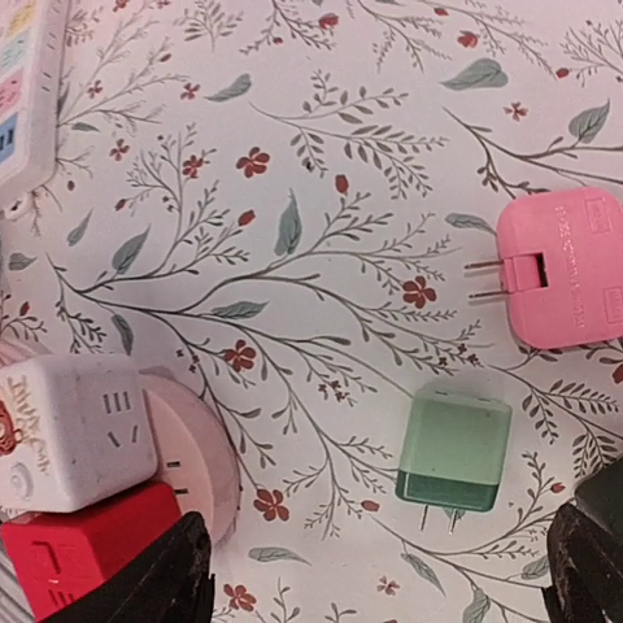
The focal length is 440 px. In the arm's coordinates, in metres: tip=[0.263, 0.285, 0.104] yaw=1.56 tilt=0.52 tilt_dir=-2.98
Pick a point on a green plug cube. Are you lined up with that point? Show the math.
Green plug cube: pixel (453, 454)
Spot straight below the gripper: (396, 458)
Gap right in the picture ≈ 0.022 m
Gap up in the picture ≈ 0.002 m
Picture right, in the arm's axes = (cos(yaw), sin(yaw)) = (cos(1.56), sin(1.56)) = (0.011, 1.000)
Picture up, in the arm's axes = (-sin(yaw), cos(yaw)) = (-1.000, 0.011)
Move = gap right × picture right + gap up × picture up = 0.022 × (0.011, 1.000) + 0.002 × (-1.000, 0.011) = (-0.002, 0.022) m
Goal = tip + move = (0.263, 0.285) + (-0.002, 0.022) = (0.261, 0.307) m
Length of the move = √((-0.002)² + 0.022²) = 0.022 m
Lined up (within 0.02 m)? 0.022 ≥ 0.02, so no
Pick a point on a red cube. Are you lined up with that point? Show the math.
Red cube: pixel (64, 554)
Spot straight below the gripper: (396, 458)
Gap right in the picture ≈ -0.114 m
Gap up in the picture ≈ -0.030 m
Picture right, in the arm's axes = (cos(yaw), sin(yaw)) = (cos(1.56), sin(1.56)) = (0.011, 1.000)
Picture up, in the arm's axes = (-sin(yaw), cos(yaw)) = (-1.000, 0.011)
Move = gap right × picture right + gap up × picture up = -0.114 × (0.011, 1.000) + (-0.030) × (-1.000, 0.011) = (0.029, -0.114) m
Goal = tip + move = (0.263, 0.285) + (0.029, -0.114) = (0.292, 0.171) m
Length of the move = √(0.029² + (-0.114)²) = 0.118 m
Lined up (within 0.02 m)? 0.118 ≥ 0.02, so no
